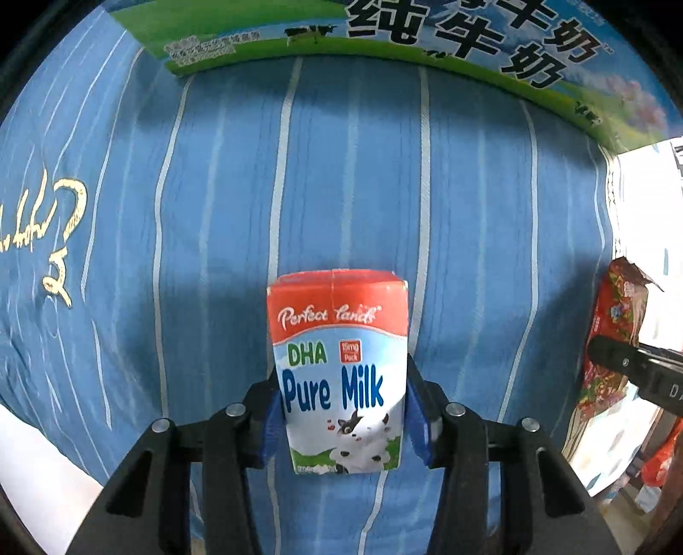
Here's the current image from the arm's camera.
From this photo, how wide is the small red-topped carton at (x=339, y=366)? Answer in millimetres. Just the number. 45
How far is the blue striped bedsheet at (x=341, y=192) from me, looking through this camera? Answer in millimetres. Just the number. 110
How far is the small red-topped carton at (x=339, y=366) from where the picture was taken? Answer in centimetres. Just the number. 8.6
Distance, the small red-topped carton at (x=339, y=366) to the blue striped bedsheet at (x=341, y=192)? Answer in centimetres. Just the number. 7.3
